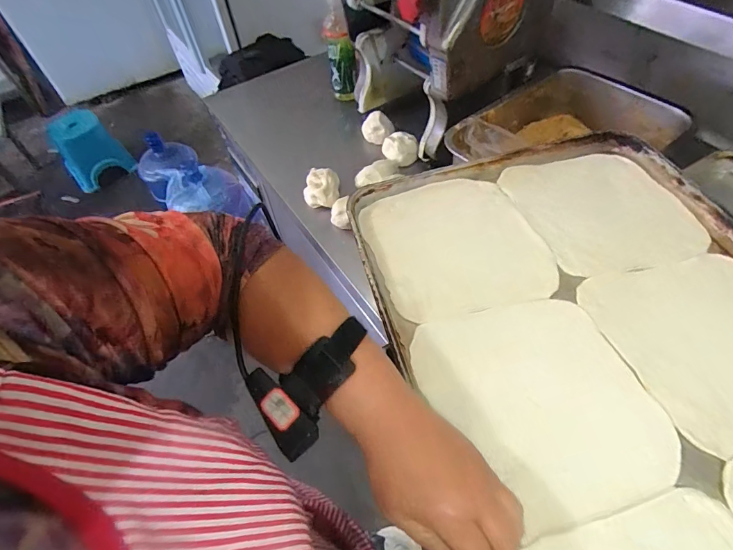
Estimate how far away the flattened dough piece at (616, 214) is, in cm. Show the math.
Endpoints: (497, 182), (710, 244)
Physical size ≈ 27.0 cm
Apparent size = sqrt((710 - 497)^2 + (244 - 182)^2) = 222 px
Focal length ≈ 400 px
Depth = focal length * physical size / apparent size = 400 * 27.0 / 222 = 48.6 cm
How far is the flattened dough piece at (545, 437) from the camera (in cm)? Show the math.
Endpoints: (480, 312), (615, 511)
Physical size ≈ 21.7 cm
Apparent size = sqrt((615 - 480)^2 + (511 - 312)^2) = 240 px
Depth = focal length * physical size / apparent size = 400 * 21.7 / 240 = 36.2 cm
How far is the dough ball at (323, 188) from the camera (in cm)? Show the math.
Endpoints: (321, 168), (321, 207)
Physical size ≈ 7.8 cm
Apparent size = 207 - 168 = 39 px
Depth = focal length * physical size / apparent size = 400 * 7.8 / 39 = 80.0 cm
